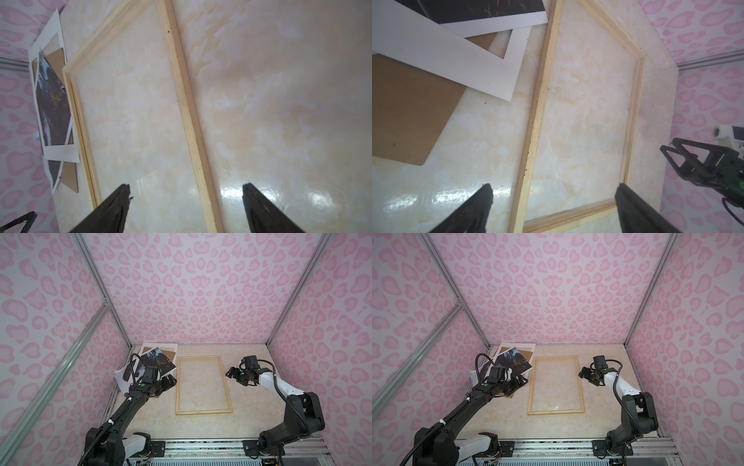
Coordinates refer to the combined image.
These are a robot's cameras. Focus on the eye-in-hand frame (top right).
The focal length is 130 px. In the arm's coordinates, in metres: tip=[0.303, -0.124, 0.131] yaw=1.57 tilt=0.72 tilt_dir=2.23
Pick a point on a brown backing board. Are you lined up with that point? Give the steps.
Brown backing board: at (408, 112)
Where the gripper would land if lowered straight down: (504, 149)
Error right in the image ≈ -0.098 m
Error up in the image ≈ 0.053 m
Image right, in the arm's axes = (cos(yaw), sin(yaw)) = (cos(1.57), sin(1.57)) = (0.001, 1.000)
Image up, in the arm's axes = (-sin(yaw), cos(yaw)) = (-1.000, 0.001)
Move = error right · image right + error up · image up = -0.098 · (0.001, 1.000) + 0.053 · (-1.000, 0.001) = (-0.053, -0.098) m
New position = tip + move = (0.303, -0.124) + (-0.053, -0.098) = (0.250, -0.222) m
Length of the move = √((-0.053)² + (-0.098)²) = 0.111 m
Lined up (within 0.02 m)? 0.111 ≥ 0.02, so no
